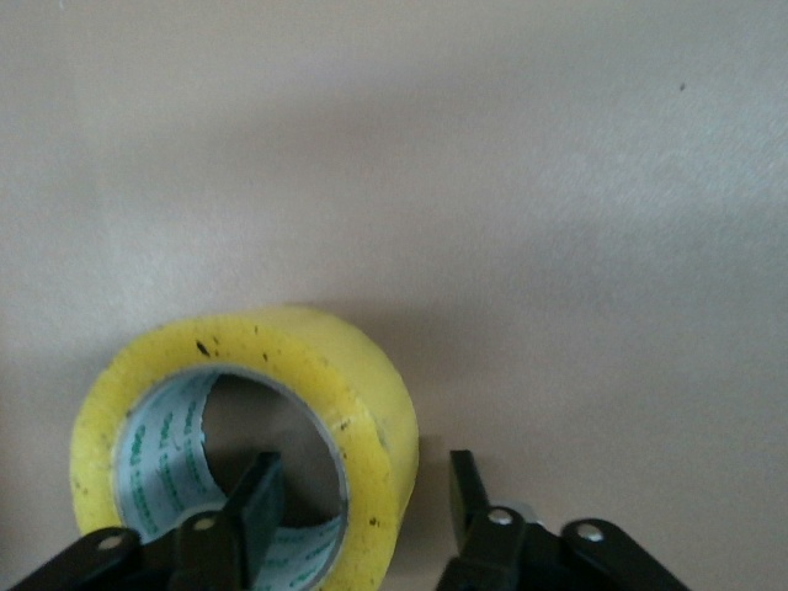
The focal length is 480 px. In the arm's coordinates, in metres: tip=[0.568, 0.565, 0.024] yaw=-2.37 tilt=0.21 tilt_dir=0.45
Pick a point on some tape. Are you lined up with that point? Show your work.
Tape: pixel (140, 474)
Where the gripper would land: (365, 470)
Error right in the image ~ -0.066 m
Error up in the image ~ 0.005 m
Image right, in the arm's axes = (cos(yaw), sin(yaw)) = (cos(-2.37), sin(-2.37)) = (-0.717, -0.697)
Image up, in the arm's axes = (-sin(yaw), cos(yaw)) = (0.697, -0.717)
Move = error right * image right + error up * image up = -0.066 * (-0.717, -0.697) + 0.005 * (0.697, -0.717) = (0.051, 0.042) m
New position = tip + move = (0.568, 0.565) + (0.051, 0.042) = (0.619, 0.607) m
Distance to move = sqrt(0.051**2 + 0.042**2) = 0.066 m
Lined up (within 0.02 m)? 0.066 >= 0.02, so no
